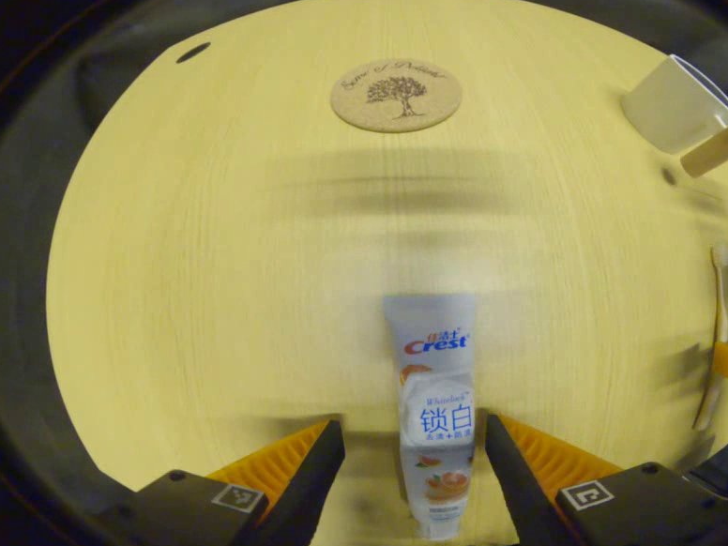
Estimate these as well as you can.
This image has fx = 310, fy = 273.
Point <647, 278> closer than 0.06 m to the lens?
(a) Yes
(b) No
b
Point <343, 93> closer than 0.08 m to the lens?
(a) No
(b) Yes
a
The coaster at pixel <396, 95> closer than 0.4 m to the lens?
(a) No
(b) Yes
b
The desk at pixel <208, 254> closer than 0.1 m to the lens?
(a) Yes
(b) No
b
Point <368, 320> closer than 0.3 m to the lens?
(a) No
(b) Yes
b
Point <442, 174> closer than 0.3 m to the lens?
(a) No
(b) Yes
b
